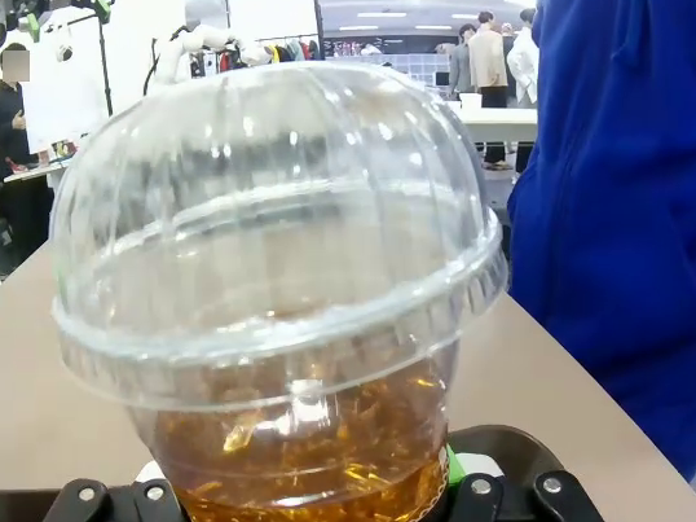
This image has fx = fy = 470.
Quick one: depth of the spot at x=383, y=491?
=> 87 mm
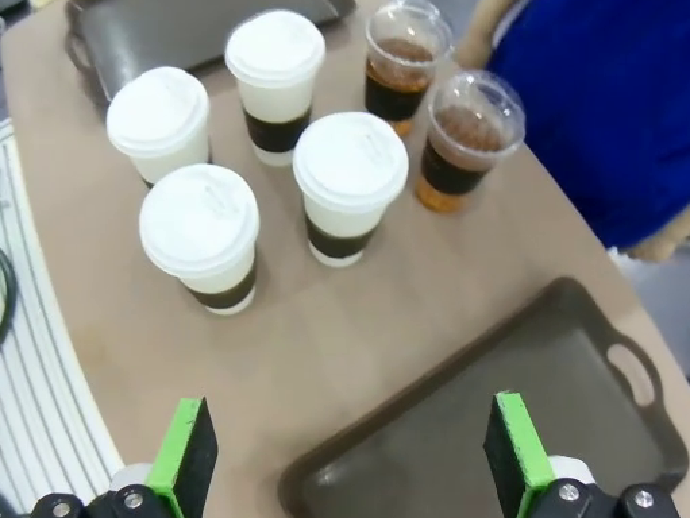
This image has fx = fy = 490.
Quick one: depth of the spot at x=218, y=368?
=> 462 mm
